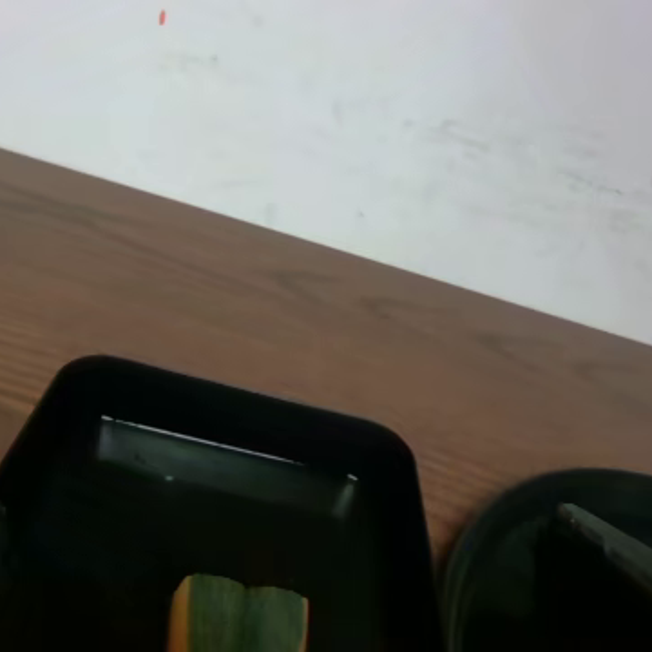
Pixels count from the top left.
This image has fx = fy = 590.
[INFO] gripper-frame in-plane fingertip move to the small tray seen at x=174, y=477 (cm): left by 5, down by 13
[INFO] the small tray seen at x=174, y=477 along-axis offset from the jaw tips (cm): 17
